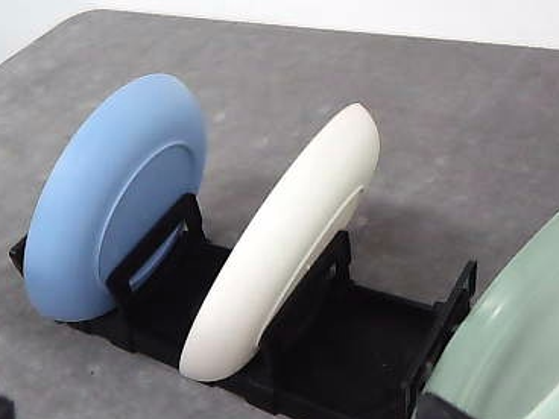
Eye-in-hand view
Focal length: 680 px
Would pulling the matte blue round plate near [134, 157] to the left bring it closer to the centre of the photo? No.
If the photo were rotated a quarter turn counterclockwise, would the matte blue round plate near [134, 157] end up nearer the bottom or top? Bottom.
